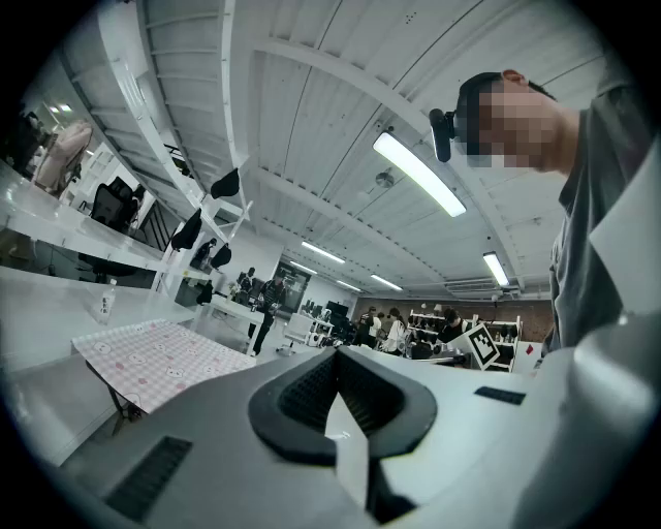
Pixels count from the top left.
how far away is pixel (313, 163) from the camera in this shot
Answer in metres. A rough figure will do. Roughly 1.9 metres from the viewpoint.
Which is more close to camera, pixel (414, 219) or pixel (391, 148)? The closer one is pixel (391, 148).
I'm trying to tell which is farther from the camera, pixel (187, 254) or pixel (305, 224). Pixel (305, 224) is farther.
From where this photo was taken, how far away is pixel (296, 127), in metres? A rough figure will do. 1.4 metres from the camera.
